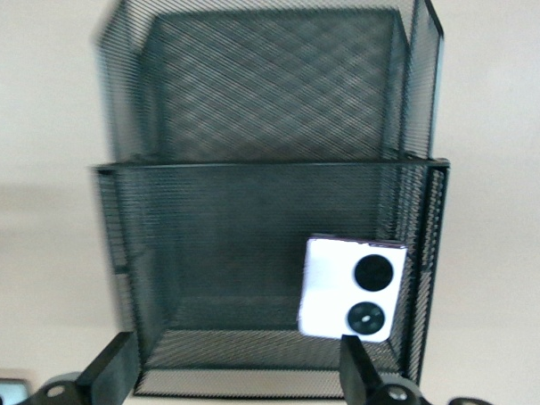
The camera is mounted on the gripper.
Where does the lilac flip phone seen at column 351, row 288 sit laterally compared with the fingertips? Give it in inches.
right by 3.2 in
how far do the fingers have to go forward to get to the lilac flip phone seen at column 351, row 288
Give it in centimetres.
10.7 cm
